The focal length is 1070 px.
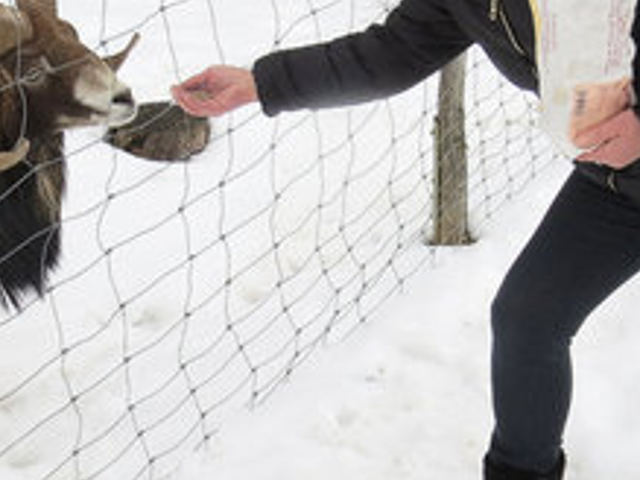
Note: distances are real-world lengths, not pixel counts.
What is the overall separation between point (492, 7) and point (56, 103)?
1564 mm

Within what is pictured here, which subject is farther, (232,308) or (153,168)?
(153,168)

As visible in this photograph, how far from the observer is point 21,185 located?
3.08 metres

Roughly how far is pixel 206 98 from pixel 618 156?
3.22 ft

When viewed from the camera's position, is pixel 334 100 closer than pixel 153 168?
Yes

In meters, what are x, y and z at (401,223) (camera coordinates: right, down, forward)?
(0.31, -0.06, 4.05)

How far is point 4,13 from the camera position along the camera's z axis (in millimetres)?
2706

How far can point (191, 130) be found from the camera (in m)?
4.89

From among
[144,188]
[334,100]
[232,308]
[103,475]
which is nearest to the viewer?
[334,100]

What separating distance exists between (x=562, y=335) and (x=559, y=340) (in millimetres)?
17

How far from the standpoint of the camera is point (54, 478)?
3.08 meters

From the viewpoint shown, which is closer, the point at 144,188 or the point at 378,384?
the point at 378,384

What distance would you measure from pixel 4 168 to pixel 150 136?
1982 millimetres

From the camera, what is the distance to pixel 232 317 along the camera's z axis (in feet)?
12.2

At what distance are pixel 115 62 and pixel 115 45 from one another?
2.84 metres

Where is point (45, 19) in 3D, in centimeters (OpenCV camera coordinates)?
(-74, -60, 291)

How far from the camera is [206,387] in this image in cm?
334

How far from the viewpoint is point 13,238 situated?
3.14 metres

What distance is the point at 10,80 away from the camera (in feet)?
9.27

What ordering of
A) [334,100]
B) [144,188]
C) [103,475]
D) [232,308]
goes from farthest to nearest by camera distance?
1. [144,188]
2. [232,308]
3. [103,475]
4. [334,100]

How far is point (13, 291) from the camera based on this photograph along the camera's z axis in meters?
3.26

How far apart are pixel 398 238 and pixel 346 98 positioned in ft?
5.97

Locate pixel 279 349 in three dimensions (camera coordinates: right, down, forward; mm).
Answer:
(-126, 345, 3483)
